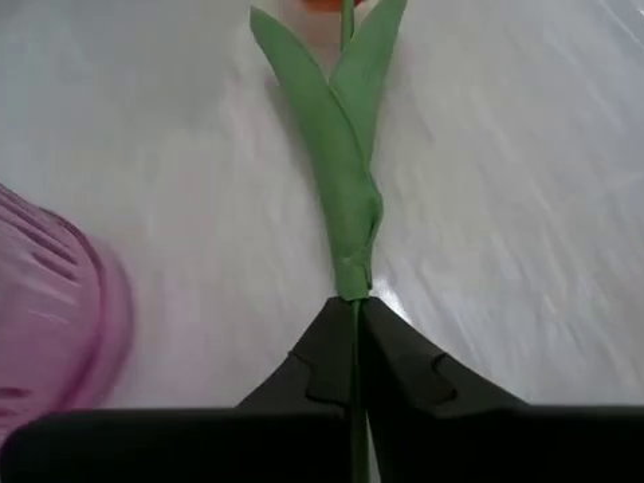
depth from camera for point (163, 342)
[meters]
0.119

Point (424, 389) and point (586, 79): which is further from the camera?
point (586, 79)

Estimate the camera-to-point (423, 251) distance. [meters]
0.127

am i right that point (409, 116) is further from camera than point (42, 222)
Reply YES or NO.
YES

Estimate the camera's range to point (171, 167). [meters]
0.140

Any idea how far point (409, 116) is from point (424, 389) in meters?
0.104

